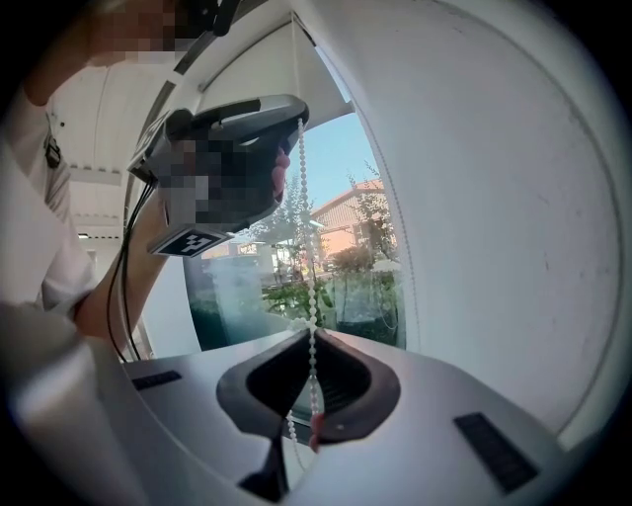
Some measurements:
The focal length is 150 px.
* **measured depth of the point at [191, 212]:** 3.7 inches
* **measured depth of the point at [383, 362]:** 2.4 inches
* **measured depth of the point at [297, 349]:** 3.3 inches
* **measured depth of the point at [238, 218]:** 5.2 inches
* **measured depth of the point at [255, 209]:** 5.4 inches
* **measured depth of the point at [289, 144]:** 5.1 inches
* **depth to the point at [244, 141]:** 4.2 inches
